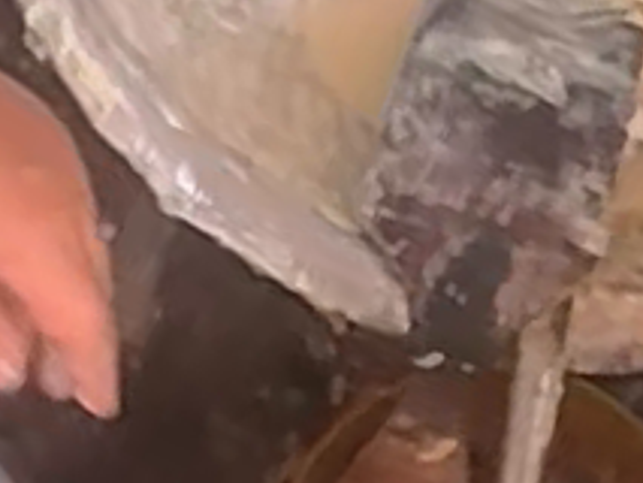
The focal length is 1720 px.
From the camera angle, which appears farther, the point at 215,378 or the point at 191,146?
the point at 215,378

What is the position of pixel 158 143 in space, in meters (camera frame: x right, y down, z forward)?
(-0.063, -0.038, 0.679)

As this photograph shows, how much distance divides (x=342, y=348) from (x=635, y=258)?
1.871 feet

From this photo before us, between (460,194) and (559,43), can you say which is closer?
(460,194)

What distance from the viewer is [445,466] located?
0.666 m

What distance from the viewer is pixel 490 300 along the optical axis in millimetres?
704

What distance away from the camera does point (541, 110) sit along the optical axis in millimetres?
766

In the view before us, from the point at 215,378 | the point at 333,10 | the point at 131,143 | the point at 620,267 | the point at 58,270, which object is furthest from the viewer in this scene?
the point at 215,378

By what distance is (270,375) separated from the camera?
1.343 meters

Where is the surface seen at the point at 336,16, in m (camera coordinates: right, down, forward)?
(0.008, -0.112, 0.857)

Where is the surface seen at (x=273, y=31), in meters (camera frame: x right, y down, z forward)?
(-0.023, -0.103, 0.850)

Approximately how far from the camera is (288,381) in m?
1.337

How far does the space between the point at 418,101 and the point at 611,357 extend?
0.466ft

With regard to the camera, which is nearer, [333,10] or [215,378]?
[333,10]

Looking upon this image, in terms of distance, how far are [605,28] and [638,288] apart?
0.464 feet

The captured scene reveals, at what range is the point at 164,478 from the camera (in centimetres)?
133.5

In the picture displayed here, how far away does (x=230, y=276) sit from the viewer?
1.360m

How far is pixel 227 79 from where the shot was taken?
791 mm

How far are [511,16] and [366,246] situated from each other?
0.540ft

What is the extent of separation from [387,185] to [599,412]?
0.352 metres

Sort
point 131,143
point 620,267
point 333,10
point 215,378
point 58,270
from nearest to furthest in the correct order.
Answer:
point 58,270 → point 131,143 → point 620,267 → point 333,10 → point 215,378

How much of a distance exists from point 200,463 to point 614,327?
64.8cm

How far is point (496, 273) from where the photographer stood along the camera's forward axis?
2.317ft
